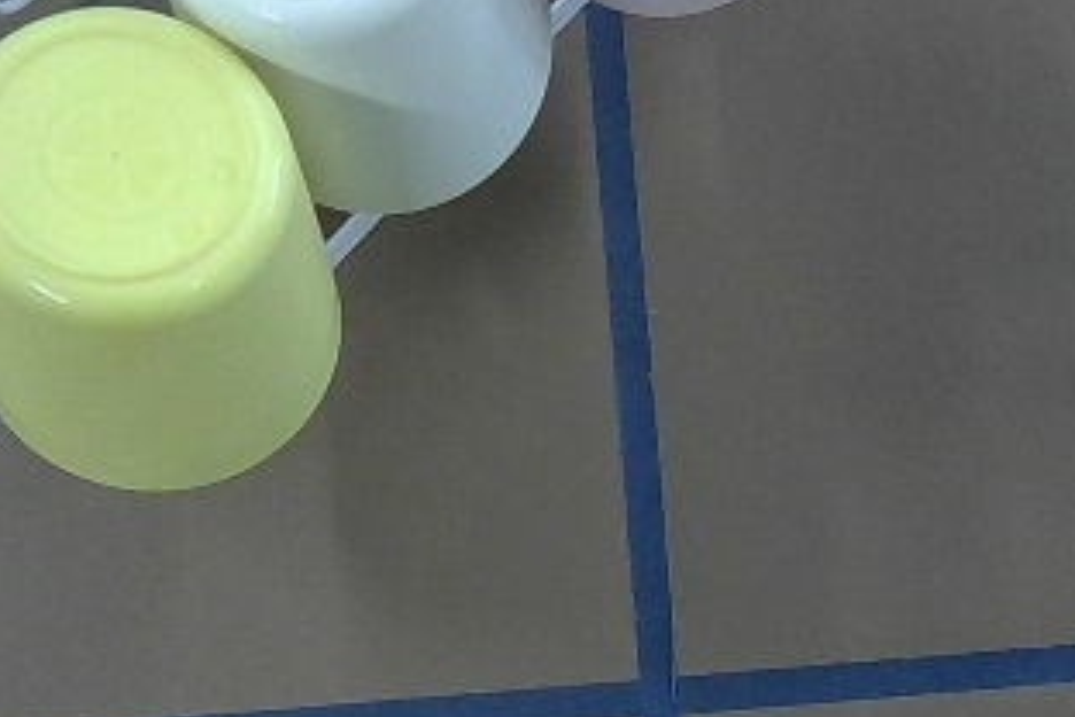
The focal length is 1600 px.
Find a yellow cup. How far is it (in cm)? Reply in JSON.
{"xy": [132, 229], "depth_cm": 26.5}
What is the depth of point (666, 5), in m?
0.339
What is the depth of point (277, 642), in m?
0.414
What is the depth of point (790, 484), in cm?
41.6
